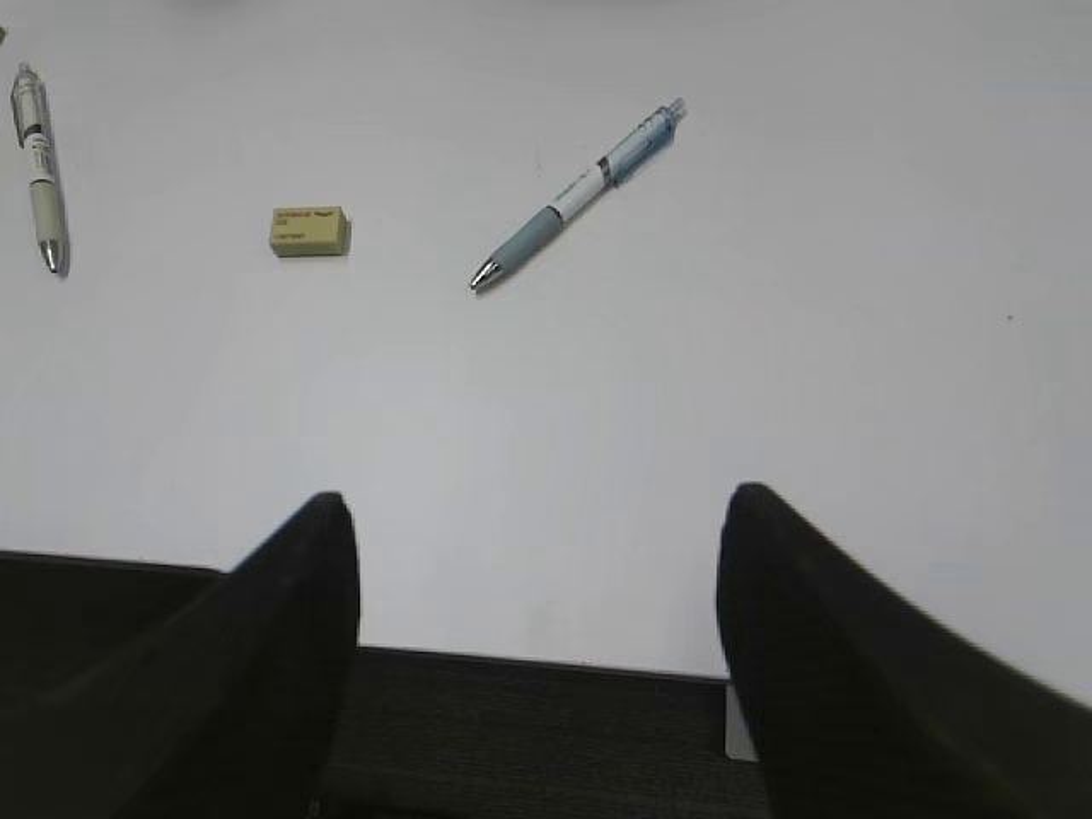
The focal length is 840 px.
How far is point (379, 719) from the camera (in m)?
1.022
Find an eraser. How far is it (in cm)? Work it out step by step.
Location: (304, 231)
Edge pixels: (271, 233), (348, 230)
Size in the image = sqrt((348 - 271)**2 + (233 - 230)**2) = 77 px
Actual size ~ 3.4 cm
Depth = focal length * actual size / size in the image = 840 * 3.4 / 77 = 37.1 cm
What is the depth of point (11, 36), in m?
0.471
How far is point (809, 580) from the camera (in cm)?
9.1
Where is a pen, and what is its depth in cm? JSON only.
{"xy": [654, 135], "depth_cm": 40.4}
